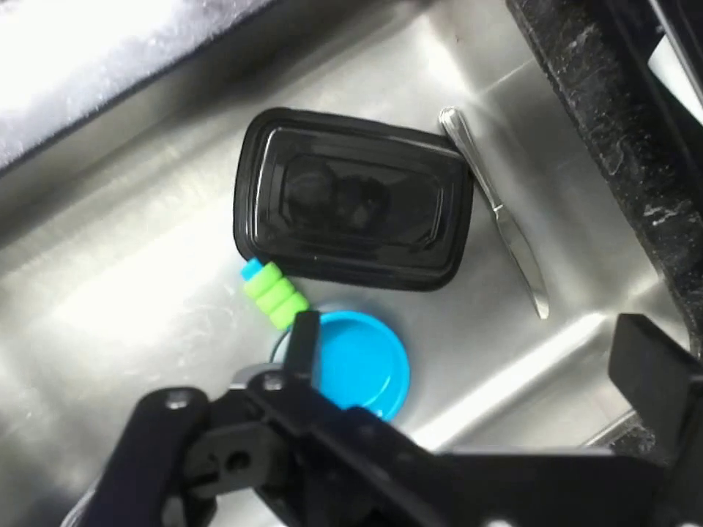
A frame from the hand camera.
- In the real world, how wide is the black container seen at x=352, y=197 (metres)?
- approx. 0.145 metres
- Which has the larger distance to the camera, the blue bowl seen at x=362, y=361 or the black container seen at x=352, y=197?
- the blue bowl
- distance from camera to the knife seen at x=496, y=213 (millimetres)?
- approx. 520 millimetres
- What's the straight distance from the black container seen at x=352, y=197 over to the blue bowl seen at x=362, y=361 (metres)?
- approx. 0.167 metres
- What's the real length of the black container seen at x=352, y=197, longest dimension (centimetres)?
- approx. 21.1 centimetres
